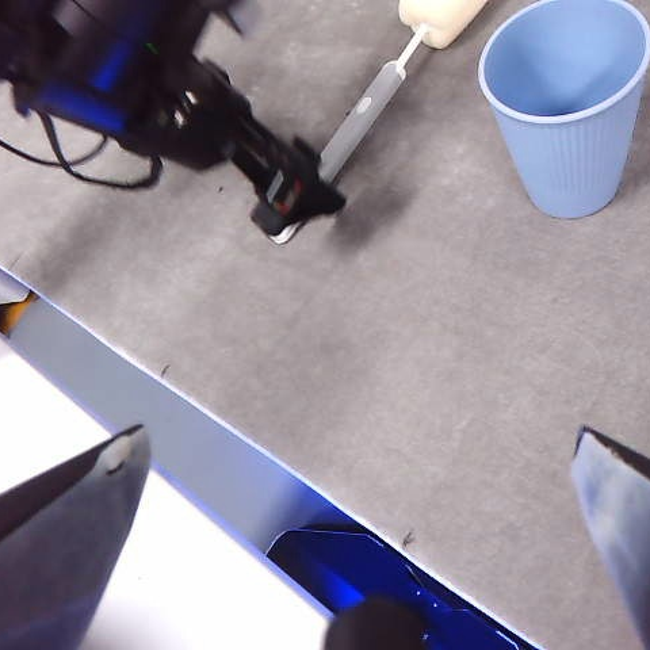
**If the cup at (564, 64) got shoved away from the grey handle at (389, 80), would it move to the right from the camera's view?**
yes

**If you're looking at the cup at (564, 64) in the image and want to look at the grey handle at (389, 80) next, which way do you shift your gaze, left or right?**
left

